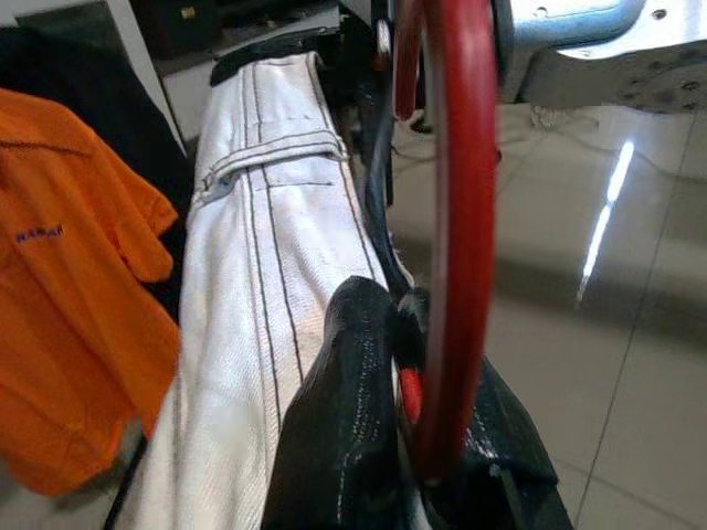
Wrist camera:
Pixel column 115, row 160 sits 596 mm from the camera.
Pixel column 238, row 378 sits 110 mm from the camera.
Pixel column 615, row 412 sits 884 mm from the camera.
